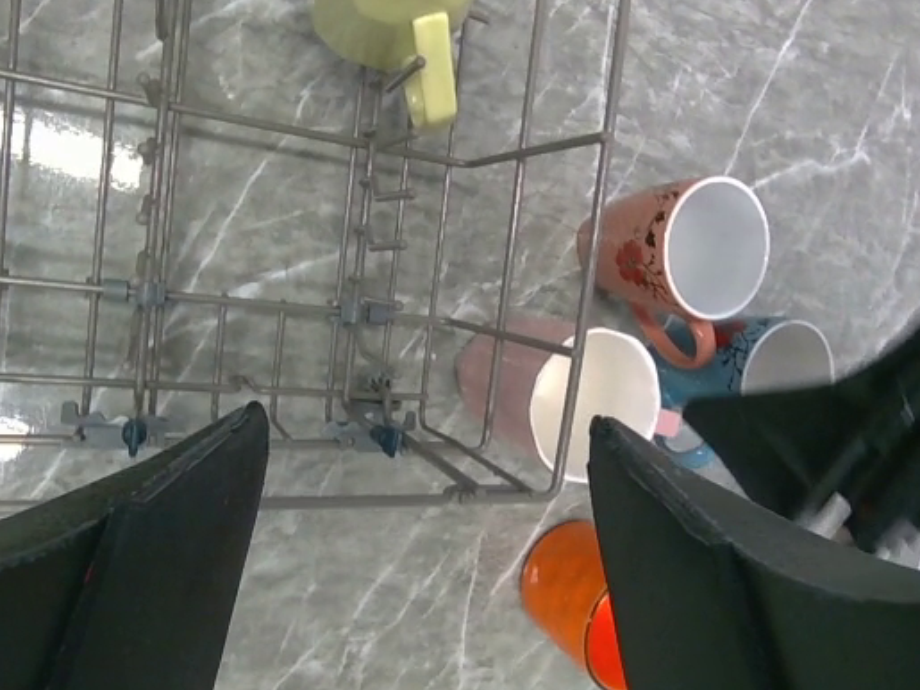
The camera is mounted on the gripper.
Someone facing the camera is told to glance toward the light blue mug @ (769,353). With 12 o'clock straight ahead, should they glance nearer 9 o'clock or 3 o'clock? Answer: 9 o'clock.
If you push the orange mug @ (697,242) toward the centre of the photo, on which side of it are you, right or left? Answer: Right.
